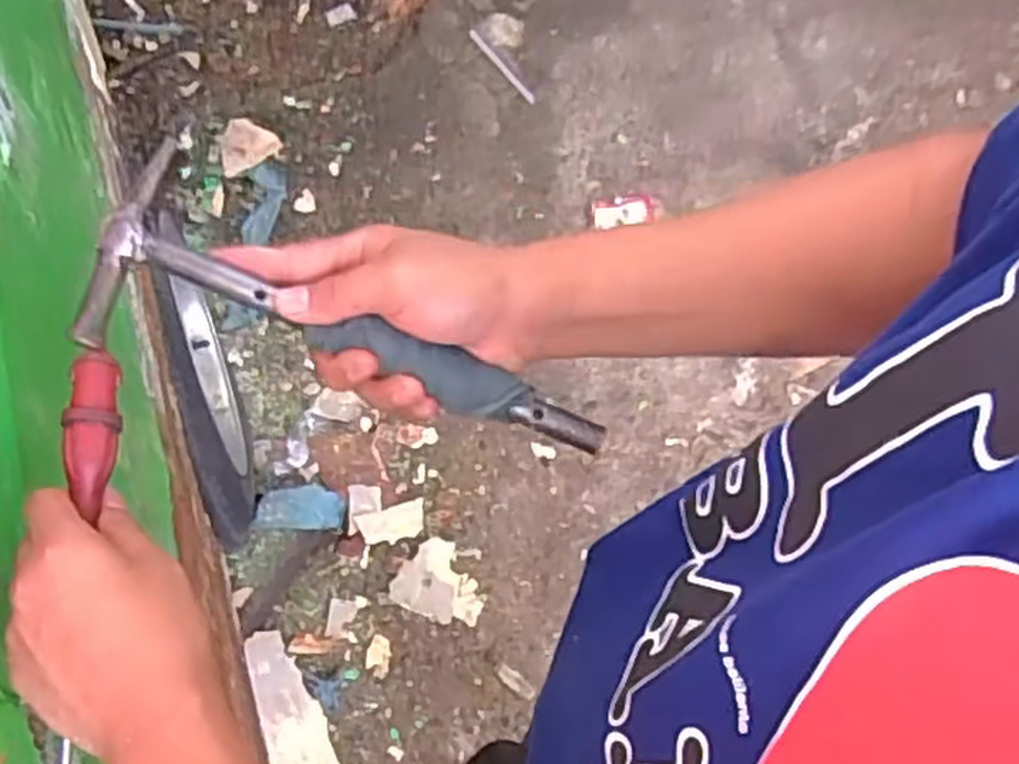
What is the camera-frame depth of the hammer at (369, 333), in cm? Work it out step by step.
Edges: (77, 320), (606, 435)
Physical size across the line of sight ≈ 25.3 cm
Apparent size = √((606 - 77)² + (435 - 320)²) = 541 px
Focal length ≈ 940 px
Depth = focal length × physical size / apparent size = 940 × 25.3 / 541 = 44.0 cm
